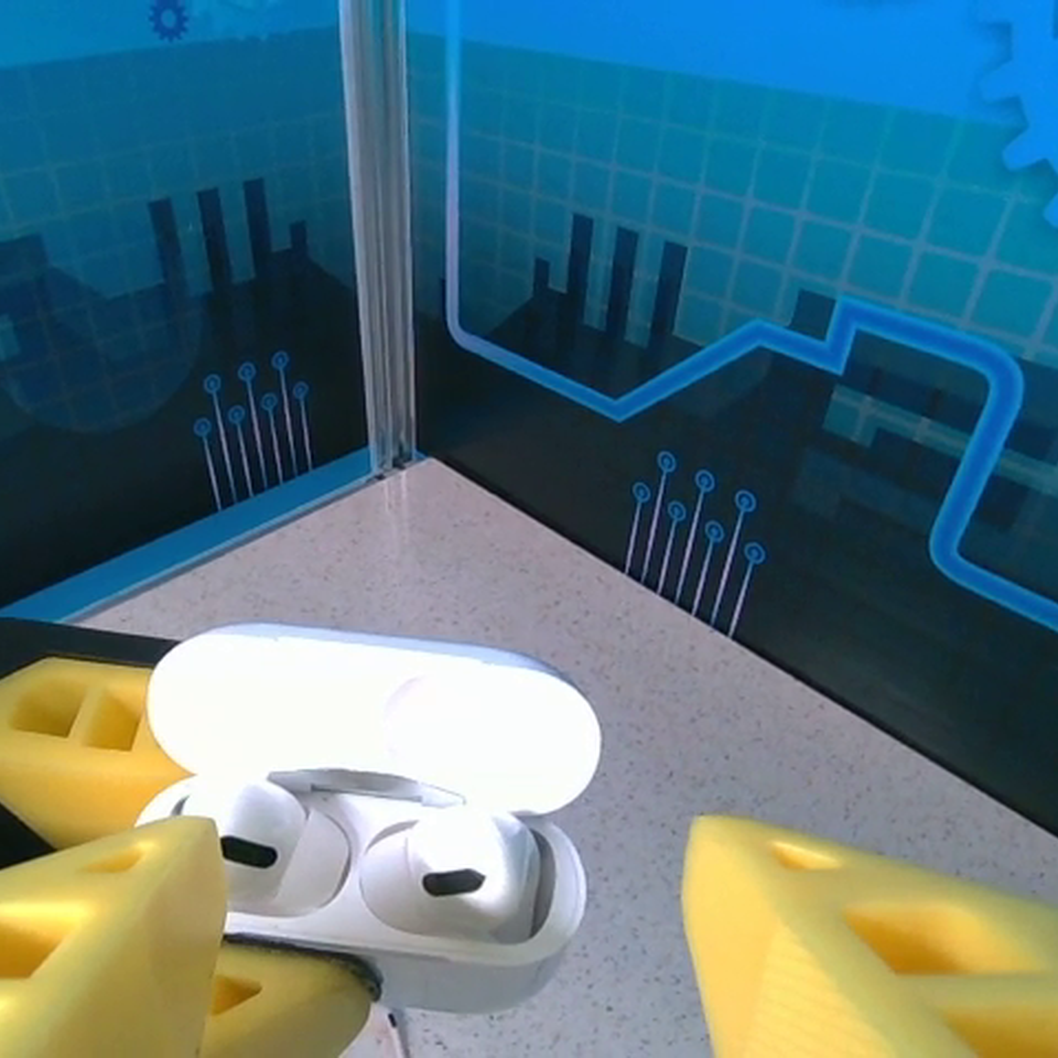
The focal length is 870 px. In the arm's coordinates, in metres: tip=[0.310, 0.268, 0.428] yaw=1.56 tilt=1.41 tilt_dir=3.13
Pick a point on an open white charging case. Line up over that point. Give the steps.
Open white charging case: at (371, 710)
Where the gripper would land: (450, 962)
Error right in the image ≈ -0.010 m
Error up in the image ≈ 0.023 m
Image right, in the arm's axes = (cos(yaw), sin(yaw)) = (cos(1.56), sin(1.56)) = (0.011, 1.000)
Image up, in the arm's axes = (-sin(yaw), cos(yaw)) = (-1.000, 0.011)
Move = error right × image right + error up × image up = -0.010 × (0.011, 1.000) + 0.023 × (-1.000, 0.011) = (-0.023, -0.010) m
Goal = tip + move = (0.310, 0.268) + (-0.023, -0.010) = (0.287, 0.258) m
Length of the move = √((-0.023)² + (-0.010)²) = 0.025 m
Already lined up (within 0.02 m)? 0.025 ≥ 0.02, so no
